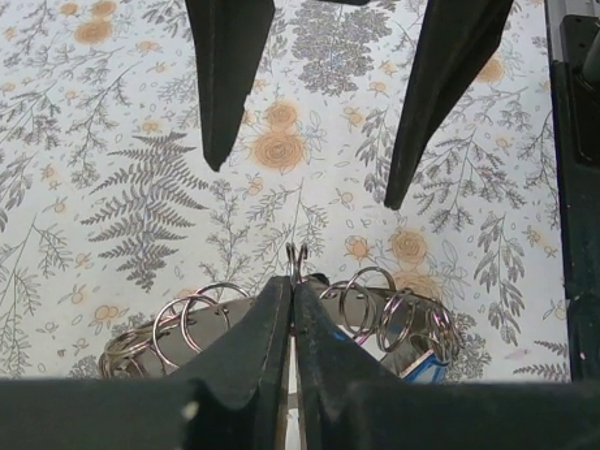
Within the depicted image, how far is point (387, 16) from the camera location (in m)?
0.548

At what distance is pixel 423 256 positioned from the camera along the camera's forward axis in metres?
0.385

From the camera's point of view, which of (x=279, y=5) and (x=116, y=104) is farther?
(x=279, y=5)

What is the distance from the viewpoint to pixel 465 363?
340mm

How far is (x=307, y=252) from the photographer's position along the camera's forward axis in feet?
1.249

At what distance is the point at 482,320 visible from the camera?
0.356 meters

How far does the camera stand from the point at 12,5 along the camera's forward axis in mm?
573

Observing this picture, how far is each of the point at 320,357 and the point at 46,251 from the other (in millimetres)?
367

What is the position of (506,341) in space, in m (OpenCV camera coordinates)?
(0.142, 0.080, 0.348)

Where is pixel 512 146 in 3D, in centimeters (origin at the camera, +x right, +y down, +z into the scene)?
(18.4, -6.8, 44.4)

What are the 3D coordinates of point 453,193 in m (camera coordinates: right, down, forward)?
(0.125, -0.026, 0.417)

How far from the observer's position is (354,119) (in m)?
0.465

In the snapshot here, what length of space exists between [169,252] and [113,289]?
0.160 feet

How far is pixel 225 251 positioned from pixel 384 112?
0.651 ft

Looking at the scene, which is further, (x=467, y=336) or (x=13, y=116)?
(x=13, y=116)

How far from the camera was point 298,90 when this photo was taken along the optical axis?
0.487 meters

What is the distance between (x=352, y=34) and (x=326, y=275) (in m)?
0.284

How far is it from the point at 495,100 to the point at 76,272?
0.393 m

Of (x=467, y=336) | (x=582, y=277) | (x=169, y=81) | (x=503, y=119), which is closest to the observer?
(x=467, y=336)

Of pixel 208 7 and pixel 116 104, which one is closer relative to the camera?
pixel 208 7

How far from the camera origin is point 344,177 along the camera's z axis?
428 millimetres

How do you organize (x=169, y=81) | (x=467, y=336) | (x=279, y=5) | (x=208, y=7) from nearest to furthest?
1. (x=208, y=7)
2. (x=467, y=336)
3. (x=169, y=81)
4. (x=279, y=5)

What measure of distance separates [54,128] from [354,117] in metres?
0.277
